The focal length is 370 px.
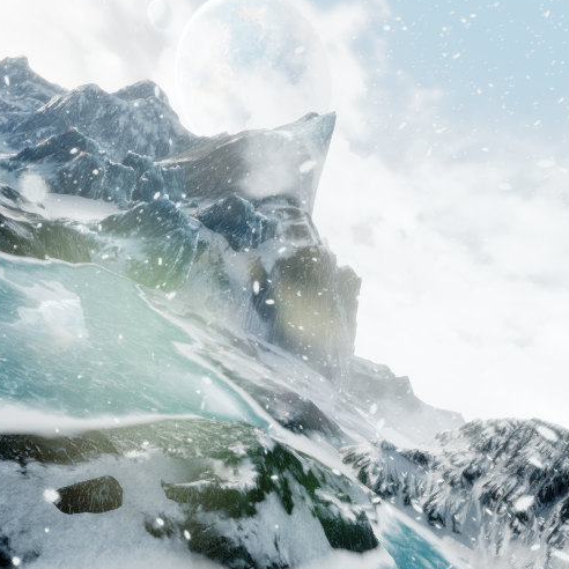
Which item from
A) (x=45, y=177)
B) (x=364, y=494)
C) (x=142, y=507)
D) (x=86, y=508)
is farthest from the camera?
(x=45, y=177)

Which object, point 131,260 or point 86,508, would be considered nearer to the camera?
point 86,508

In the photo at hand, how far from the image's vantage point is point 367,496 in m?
9.64

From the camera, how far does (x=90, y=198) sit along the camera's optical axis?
110 feet

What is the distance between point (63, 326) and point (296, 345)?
23252 millimetres

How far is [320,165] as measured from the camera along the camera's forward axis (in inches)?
2396

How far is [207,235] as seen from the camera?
32.3m

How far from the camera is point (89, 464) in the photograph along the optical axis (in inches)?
175

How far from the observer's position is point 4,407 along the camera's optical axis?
16.9 feet

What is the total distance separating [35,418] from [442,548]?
33.9 ft

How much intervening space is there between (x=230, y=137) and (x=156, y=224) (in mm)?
34526

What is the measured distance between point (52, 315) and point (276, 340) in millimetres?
21393

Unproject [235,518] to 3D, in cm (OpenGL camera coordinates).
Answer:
(-70, -333, -494)

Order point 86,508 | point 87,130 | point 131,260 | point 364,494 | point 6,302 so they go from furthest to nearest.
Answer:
point 87,130, point 131,260, point 364,494, point 6,302, point 86,508

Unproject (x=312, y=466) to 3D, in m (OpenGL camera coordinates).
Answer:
(0.66, -4.33, -8.46)

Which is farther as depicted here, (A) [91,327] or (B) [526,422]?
(B) [526,422]

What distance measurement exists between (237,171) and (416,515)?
46222mm

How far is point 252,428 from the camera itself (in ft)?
23.9

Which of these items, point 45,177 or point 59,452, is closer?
point 59,452

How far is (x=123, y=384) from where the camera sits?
27.5ft

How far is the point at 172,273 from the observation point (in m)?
25.9

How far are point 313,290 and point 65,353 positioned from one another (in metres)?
27.7

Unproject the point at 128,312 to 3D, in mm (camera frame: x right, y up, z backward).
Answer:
(-6725, -1253, -15559)
